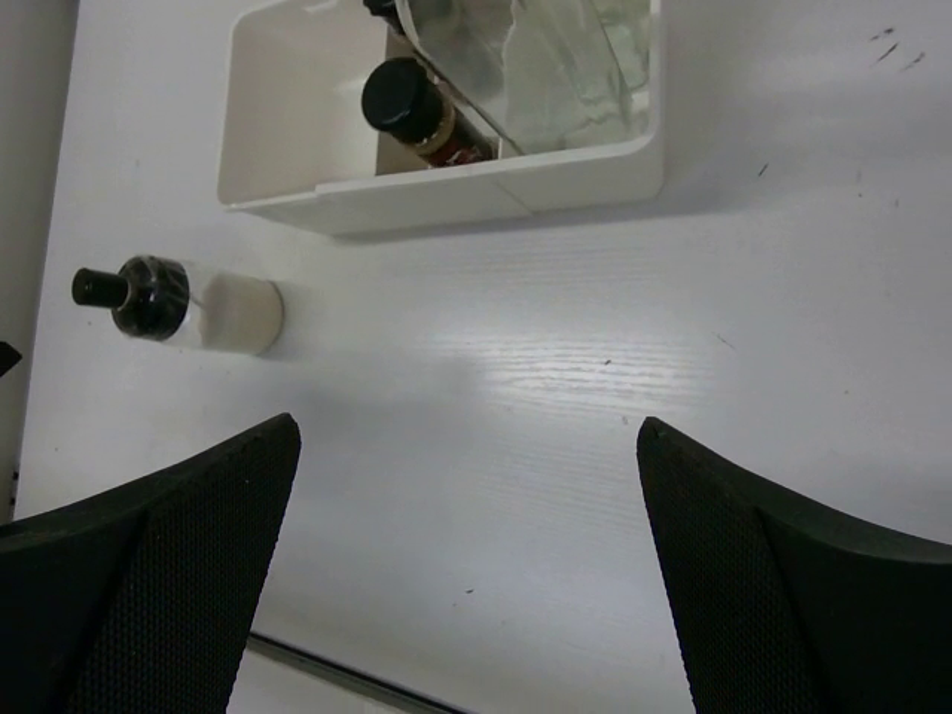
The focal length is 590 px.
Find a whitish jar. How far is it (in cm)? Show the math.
Location: (210, 311)
Opposite edges: (73, 282), (283, 324)
Size in pixels = √((283 - 73)² + (324 - 282)²) = 214 px
Physical size ≈ 14.7 cm
Depth = focal length · physical size / size in pixels = 590 · 14.7 / 214 = 40.5 cm
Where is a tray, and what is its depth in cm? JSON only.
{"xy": [491, 192], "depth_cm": 33.4}
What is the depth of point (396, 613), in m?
0.404
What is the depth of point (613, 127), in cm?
35.9
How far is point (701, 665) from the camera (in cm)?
10.3
